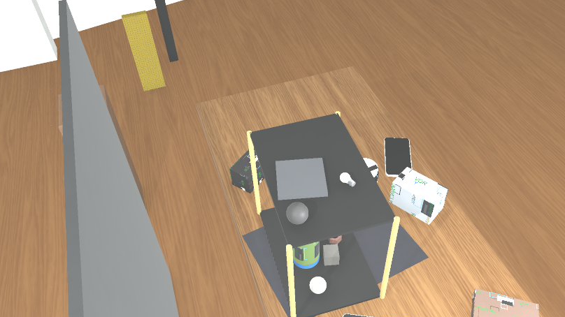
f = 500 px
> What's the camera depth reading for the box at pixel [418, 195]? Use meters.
1.29
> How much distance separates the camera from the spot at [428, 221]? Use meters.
1.32
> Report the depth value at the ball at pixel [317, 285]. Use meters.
1.17
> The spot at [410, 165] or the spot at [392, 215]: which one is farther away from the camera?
spot at [410, 165]
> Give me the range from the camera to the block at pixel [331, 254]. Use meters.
1.22
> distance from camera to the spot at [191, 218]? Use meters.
2.57
